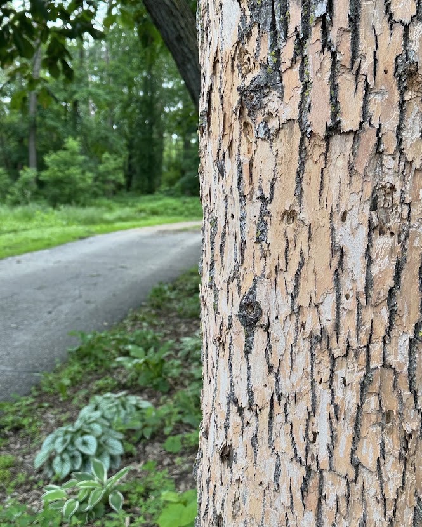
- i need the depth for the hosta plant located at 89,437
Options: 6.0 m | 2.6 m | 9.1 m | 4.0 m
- 2.6 m
